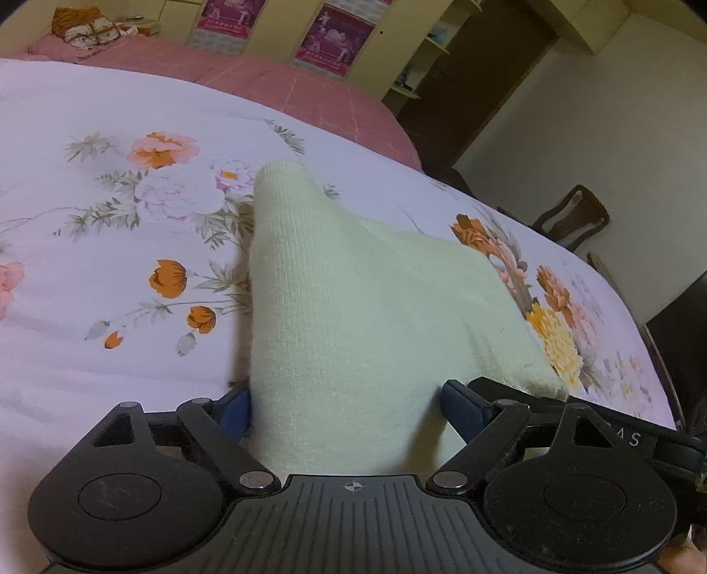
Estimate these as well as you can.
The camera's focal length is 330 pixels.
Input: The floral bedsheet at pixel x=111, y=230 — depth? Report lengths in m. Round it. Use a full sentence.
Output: The z-distance from the camera to the floral bedsheet at pixel x=111, y=230 is 0.16 meters.
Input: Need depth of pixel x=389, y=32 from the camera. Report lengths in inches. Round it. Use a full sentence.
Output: The camera sees pixel x=389, y=32 at a depth of 63 inches.
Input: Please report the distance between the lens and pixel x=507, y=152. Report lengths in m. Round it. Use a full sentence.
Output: Along the camera's viewing axis, pixel x=507, y=152 is 2.53 meters out.
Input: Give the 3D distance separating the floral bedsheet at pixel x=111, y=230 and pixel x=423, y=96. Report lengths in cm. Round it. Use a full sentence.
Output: Between the floral bedsheet at pixel x=111, y=230 and pixel x=423, y=96, the distance is 288 centimeters.
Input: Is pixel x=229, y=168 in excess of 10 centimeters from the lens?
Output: yes
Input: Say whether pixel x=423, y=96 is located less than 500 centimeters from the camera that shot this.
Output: yes
